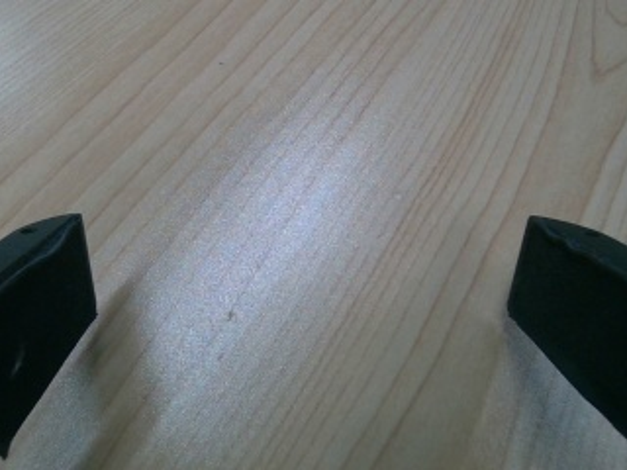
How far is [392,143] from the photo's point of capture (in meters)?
0.128

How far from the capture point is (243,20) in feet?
0.481

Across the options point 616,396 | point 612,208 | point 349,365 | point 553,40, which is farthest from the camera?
point 553,40

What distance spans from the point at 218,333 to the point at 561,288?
0.071 meters

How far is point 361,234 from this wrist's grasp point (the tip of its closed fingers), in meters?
0.013

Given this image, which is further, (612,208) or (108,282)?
(612,208)

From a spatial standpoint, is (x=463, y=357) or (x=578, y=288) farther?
(x=463, y=357)

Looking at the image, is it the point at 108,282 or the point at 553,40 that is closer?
the point at 108,282

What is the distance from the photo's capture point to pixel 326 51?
14.3 cm

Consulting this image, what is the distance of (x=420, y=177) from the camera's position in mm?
123

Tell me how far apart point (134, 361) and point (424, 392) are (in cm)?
6.6

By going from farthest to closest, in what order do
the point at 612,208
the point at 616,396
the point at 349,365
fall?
the point at 612,208 > the point at 349,365 > the point at 616,396

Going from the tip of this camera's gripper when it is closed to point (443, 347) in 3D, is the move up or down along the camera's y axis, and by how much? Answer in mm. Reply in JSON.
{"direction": "down", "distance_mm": 24}

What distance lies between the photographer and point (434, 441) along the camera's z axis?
0.094m

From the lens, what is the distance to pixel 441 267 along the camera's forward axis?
11.2 centimetres

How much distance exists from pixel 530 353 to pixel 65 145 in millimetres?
135

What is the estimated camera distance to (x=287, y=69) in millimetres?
138

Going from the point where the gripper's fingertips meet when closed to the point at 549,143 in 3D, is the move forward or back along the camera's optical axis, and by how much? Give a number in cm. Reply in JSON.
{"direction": "forward", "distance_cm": 2.0}

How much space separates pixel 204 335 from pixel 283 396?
0.023m

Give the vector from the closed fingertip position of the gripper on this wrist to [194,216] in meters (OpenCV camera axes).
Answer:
(-0.031, -0.007, 0.000)

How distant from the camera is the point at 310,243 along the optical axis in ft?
0.366

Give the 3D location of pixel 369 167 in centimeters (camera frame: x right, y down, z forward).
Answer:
(1.6, -1.9, 12.3)

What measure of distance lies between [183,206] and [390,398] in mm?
71

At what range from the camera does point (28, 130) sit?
12.0cm

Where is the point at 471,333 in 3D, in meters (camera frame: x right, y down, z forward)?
(0.037, 0.024, 0.105)

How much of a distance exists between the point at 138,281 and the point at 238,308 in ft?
0.087

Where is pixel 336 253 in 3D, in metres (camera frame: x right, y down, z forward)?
(0.006, 0.005, 0.111)
